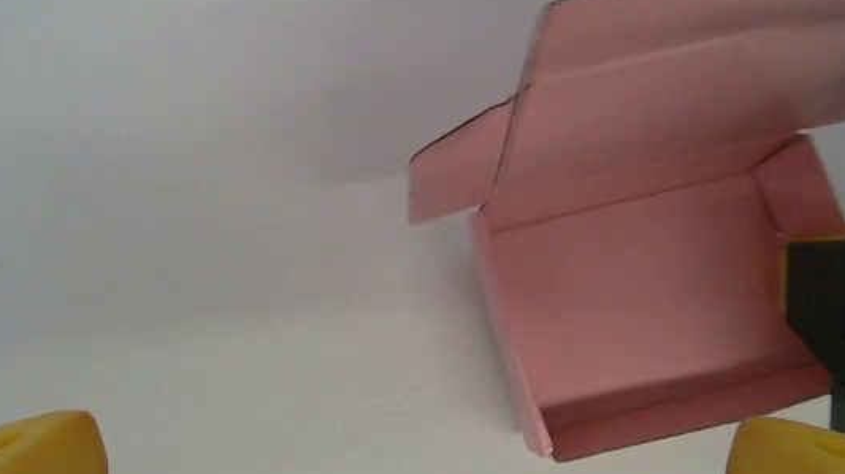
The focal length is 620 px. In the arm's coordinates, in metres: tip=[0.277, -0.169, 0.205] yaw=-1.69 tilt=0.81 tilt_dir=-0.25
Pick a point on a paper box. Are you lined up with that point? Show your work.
Paper box: pixel (644, 297)
Where the gripper would land if lowered vertically: (365, 442)
Offset right in the image ≈ 0.133 m
Offset up in the image ≈ 0.067 m
Image right, in the arm's axes = (cos(yaw), sin(yaw)) = (cos(-1.69), sin(-1.69)) = (-0.119, -0.993)
Image up, in the arm's axes = (-sin(yaw), cos(yaw)) = (0.993, -0.119)
Move = offset right × image right + offset up × image up = 0.133 × (-0.119, -0.993) + 0.067 × (0.993, -0.119) = (0.051, -0.140) m
Goal = tip + move = (0.277, -0.169) + (0.051, -0.140) = (0.328, -0.309) m
Length of the move = √(0.051² + (-0.140)²) = 0.149 m
Lined up (within 0.02 m)? 0.149 ≥ 0.02, so no
